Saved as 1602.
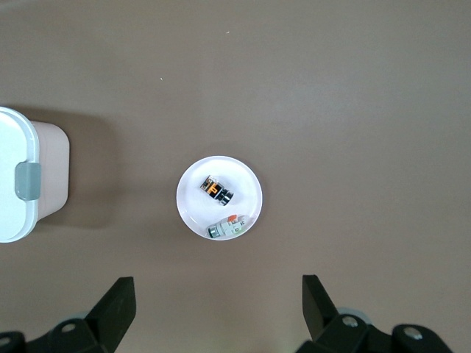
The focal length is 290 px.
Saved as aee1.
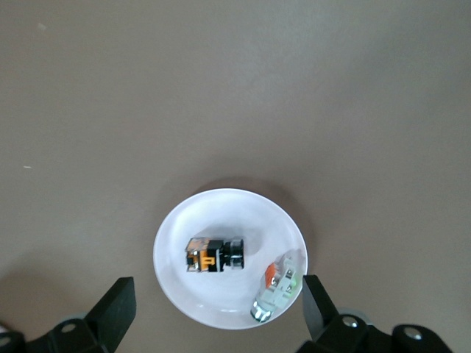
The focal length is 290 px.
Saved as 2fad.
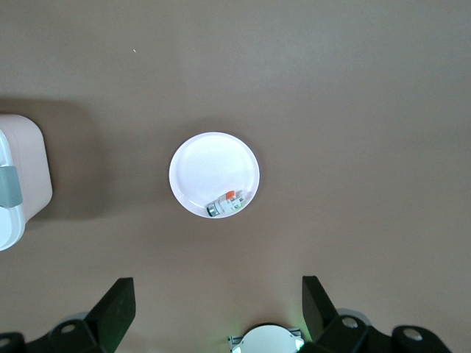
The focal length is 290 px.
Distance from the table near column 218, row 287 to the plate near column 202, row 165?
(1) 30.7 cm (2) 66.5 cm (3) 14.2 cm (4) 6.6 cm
(1)
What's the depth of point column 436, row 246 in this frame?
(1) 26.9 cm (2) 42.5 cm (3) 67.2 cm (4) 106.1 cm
(3)
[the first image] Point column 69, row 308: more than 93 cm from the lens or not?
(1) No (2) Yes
(1)
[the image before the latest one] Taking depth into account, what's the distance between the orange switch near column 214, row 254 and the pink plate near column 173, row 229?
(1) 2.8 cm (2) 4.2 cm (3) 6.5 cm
(3)
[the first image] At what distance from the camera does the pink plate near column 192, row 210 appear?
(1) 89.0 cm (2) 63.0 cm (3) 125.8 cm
(2)
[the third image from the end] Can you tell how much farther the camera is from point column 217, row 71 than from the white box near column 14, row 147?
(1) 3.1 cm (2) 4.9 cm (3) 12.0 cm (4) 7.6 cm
(3)
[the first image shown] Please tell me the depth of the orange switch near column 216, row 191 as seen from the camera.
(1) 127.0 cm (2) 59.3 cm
(2)
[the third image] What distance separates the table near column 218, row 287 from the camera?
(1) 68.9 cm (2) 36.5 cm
(1)
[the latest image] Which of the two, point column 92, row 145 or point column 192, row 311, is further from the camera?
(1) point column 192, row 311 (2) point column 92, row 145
(1)
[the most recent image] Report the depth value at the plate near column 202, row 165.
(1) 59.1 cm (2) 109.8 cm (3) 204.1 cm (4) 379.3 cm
(1)
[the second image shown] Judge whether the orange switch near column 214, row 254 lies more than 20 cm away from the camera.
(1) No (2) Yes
(2)
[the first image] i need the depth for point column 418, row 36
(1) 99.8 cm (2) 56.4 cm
(2)
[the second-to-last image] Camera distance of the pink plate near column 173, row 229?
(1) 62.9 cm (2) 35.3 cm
(2)
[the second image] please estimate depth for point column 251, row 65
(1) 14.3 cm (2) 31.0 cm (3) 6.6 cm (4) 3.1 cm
(2)
